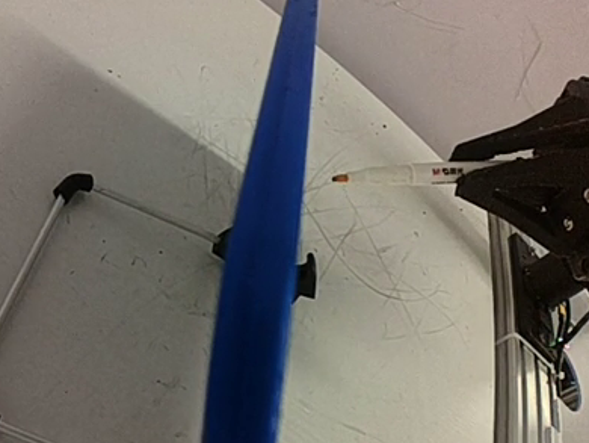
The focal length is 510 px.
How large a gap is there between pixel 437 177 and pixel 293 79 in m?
0.178

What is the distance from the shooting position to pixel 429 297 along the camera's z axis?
463 millimetres

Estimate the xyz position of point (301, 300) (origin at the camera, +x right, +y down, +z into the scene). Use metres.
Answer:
(0.005, 0.054, 0.352)

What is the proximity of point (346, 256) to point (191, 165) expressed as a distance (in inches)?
5.70

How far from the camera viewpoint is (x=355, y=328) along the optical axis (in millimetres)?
370

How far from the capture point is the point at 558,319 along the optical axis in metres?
0.599

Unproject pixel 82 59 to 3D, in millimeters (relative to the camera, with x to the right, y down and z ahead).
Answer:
(-160, -127, 360)

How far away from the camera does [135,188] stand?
31.7 centimetres

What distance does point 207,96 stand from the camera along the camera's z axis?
432mm

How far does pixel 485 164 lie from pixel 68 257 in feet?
0.710

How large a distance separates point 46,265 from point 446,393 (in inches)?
12.55

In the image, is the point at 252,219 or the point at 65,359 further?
the point at 65,359

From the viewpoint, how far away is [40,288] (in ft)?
0.771

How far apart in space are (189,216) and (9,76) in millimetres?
160

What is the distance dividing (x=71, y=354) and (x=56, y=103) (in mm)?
180

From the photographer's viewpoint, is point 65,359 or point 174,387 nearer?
point 65,359

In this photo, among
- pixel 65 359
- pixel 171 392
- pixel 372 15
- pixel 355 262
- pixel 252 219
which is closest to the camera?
pixel 252 219

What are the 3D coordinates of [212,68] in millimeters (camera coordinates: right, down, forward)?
(-75, -143, 463)

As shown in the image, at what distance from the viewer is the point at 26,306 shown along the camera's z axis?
0.737 feet

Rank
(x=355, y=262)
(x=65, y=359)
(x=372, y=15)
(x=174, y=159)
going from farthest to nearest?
(x=372, y=15), (x=355, y=262), (x=174, y=159), (x=65, y=359)

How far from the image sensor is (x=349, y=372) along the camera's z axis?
1.113 ft

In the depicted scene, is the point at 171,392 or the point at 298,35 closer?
the point at 298,35

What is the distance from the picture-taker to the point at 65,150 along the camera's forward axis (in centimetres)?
29.8
